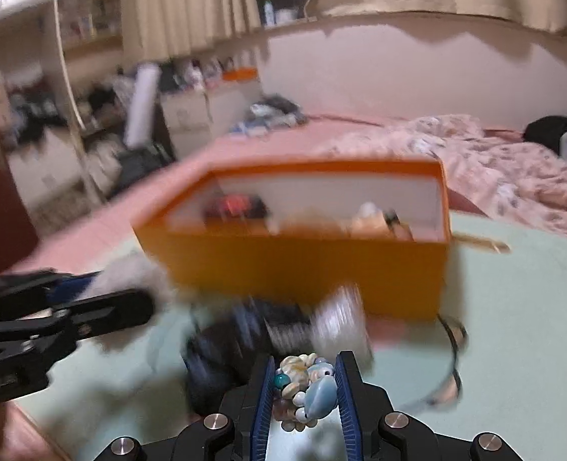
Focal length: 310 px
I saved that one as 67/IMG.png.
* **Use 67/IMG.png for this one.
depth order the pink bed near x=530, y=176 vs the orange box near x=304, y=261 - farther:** the pink bed
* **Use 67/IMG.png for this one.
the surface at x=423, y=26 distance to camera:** 104 cm
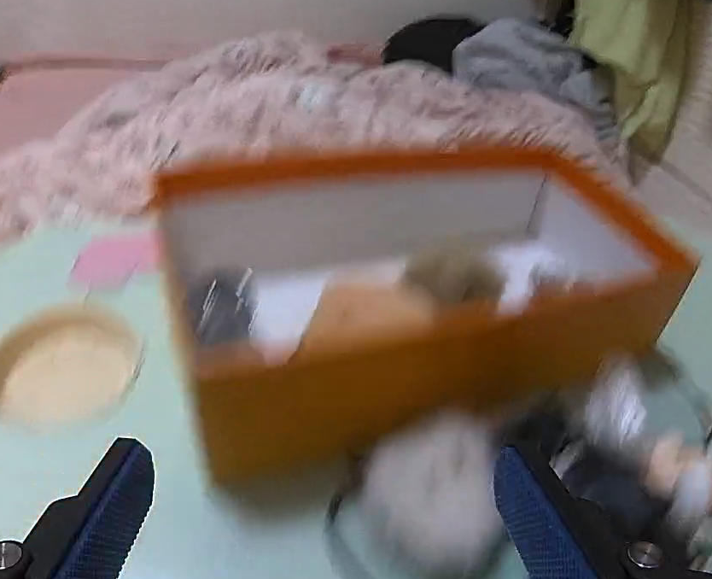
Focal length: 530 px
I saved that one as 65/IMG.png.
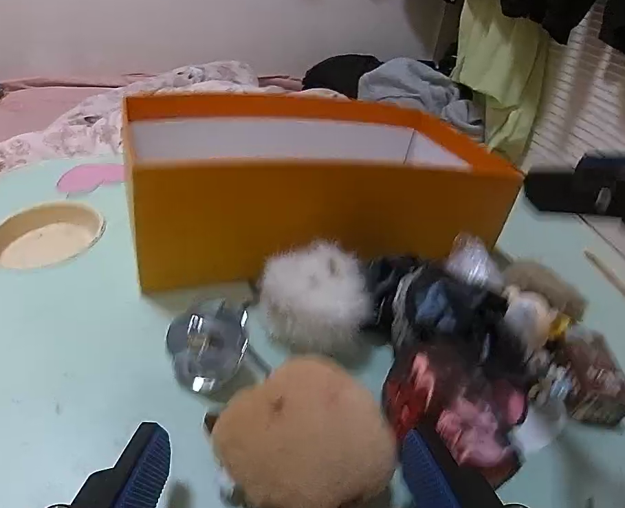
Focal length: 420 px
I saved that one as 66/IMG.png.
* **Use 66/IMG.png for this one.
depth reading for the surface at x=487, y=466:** 11 cm
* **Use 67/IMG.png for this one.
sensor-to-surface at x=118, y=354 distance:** 21 cm
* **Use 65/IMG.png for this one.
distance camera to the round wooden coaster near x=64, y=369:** 22 cm
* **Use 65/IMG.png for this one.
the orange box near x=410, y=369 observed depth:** 17 cm
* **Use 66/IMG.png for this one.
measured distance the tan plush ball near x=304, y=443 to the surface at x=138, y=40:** 149 cm
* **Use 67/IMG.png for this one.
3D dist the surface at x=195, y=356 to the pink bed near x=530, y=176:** 95 cm
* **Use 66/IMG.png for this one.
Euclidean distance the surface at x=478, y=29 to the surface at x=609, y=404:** 121 cm
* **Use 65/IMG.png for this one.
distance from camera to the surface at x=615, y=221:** 27 cm
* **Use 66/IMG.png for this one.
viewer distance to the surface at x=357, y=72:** 132 cm
